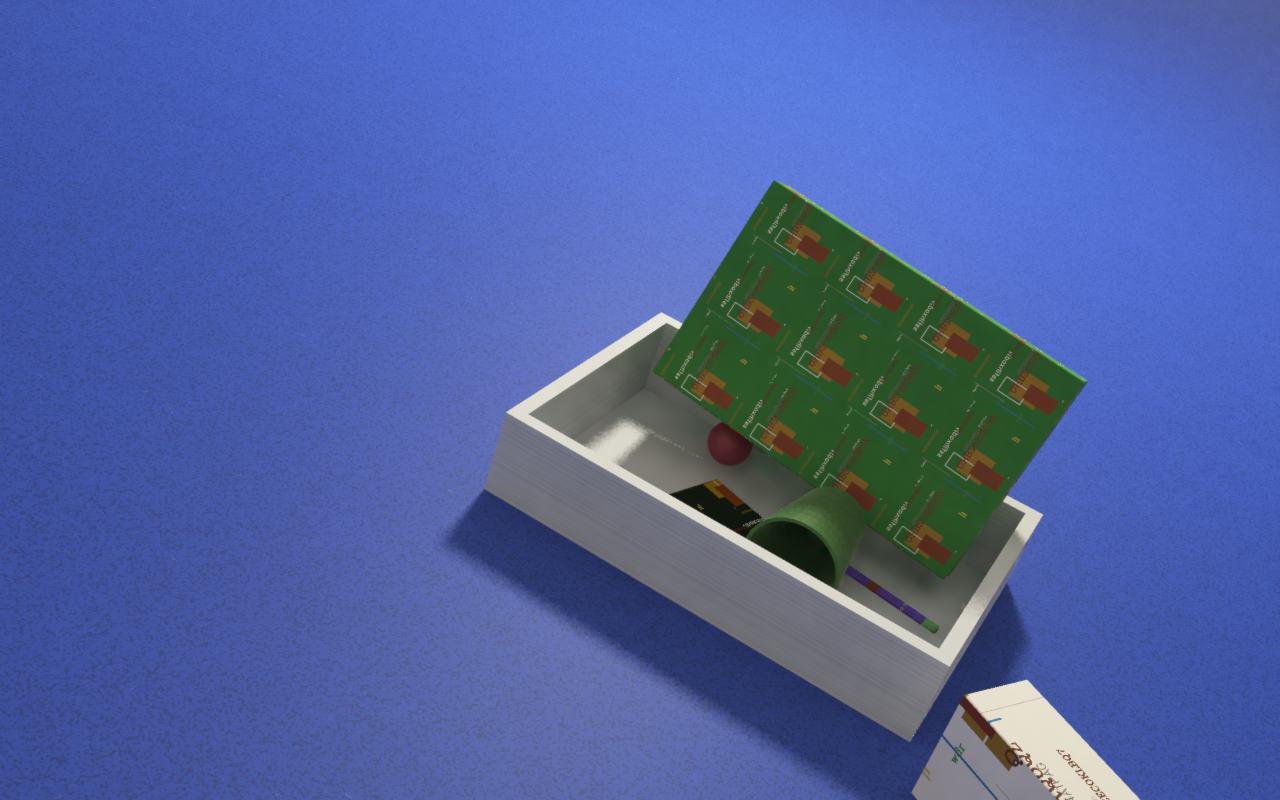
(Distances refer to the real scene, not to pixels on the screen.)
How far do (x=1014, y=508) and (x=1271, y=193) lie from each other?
1.546 m

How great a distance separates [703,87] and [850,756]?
1308 millimetres

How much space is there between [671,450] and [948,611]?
0.273 meters

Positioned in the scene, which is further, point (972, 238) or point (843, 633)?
point (972, 238)

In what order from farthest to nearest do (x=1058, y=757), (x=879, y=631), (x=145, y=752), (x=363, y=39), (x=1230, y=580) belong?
1. (x=363, y=39)
2. (x=1230, y=580)
3. (x=879, y=631)
4. (x=1058, y=757)
5. (x=145, y=752)

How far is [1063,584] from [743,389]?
1.104 ft

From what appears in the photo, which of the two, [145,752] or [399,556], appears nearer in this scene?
[145,752]

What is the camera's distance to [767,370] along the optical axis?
1.239 m

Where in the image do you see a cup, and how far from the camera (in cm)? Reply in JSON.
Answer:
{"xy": [826, 521], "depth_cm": 113.0}

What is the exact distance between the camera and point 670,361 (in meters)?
1.268

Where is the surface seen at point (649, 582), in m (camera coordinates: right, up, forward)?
(0.007, -0.139, 1.129)

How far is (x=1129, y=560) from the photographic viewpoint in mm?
1366

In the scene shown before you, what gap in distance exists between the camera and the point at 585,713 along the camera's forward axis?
39.25 inches

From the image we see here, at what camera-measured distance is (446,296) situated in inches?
55.79

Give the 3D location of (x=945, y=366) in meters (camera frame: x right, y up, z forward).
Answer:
(0.245, 0.027, 1.188)

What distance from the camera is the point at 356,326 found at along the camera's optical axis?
132.6cm

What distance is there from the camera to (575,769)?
3.122ft

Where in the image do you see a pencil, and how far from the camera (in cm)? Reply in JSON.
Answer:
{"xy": [892, 599], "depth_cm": 119.2}

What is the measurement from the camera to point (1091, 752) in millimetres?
960
